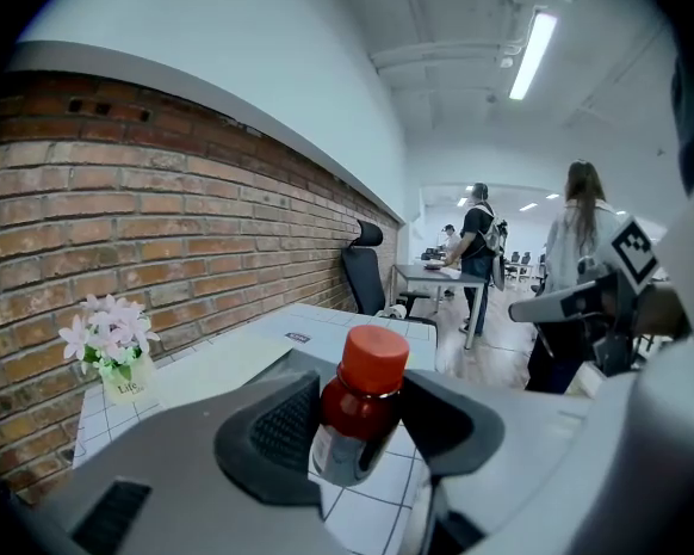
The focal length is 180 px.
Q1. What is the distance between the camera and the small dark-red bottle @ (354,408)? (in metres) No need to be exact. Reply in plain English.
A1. Seen from the camera, the small dark-red bottle @ (354,408) lies at a depth of 0.08 meters.

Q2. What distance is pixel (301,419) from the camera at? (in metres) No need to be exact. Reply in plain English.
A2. The range from the camera to pixel (301,419) is 0.08 meters.

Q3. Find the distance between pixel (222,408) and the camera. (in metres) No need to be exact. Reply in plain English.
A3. The camera is separated from pixel (222,408) by 0.06 meters.

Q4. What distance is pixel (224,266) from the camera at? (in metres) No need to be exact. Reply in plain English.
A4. The picture puts pixel (224,266) at a depth of 0.52 meters.

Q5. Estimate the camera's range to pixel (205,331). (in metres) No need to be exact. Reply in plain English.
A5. Measured from the camera, pixel (205,331) is 0.46 meters away.

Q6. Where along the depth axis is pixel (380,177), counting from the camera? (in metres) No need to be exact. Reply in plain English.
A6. The distance from the camera to pixel (380,177) is 1.45 meters.

